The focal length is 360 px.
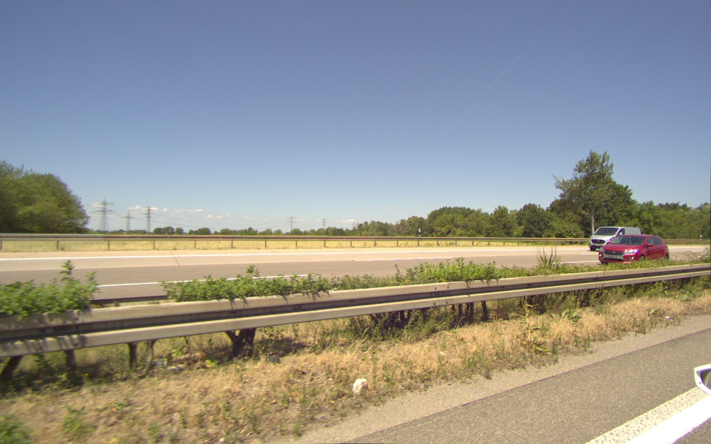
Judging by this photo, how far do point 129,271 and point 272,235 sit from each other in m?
11.9

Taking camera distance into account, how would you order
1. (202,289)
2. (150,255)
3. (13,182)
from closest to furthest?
(202,289) → (150,255) → (13,182)

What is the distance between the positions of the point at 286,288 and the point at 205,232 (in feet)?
60.1

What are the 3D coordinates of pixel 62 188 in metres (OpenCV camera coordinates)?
(-61.04, -7.18, 75.28)

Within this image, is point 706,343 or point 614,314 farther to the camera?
point 614,314

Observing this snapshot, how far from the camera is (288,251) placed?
61.7 feet

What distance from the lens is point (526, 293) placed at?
6327mm

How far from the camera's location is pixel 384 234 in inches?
1046

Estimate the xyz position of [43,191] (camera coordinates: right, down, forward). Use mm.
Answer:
(-51402, -5212, 59541)

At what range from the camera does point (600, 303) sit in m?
6.60

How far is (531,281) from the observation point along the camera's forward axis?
235 inches

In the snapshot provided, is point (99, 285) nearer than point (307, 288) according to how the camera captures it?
No

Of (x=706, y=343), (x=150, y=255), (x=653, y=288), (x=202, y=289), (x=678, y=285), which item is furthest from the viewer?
(x=150, y=255)

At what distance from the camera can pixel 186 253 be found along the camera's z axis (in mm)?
16261

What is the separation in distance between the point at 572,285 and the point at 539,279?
2.99 feet

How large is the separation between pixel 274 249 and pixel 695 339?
16.9 m

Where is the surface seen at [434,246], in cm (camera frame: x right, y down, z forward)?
(525, 146, 2491)

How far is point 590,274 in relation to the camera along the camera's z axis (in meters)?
6.99

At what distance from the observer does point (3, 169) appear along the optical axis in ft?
157

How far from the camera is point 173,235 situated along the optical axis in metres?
19.5

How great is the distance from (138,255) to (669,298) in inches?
666

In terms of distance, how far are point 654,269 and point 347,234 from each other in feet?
59.7

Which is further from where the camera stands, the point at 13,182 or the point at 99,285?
the point at 13,182
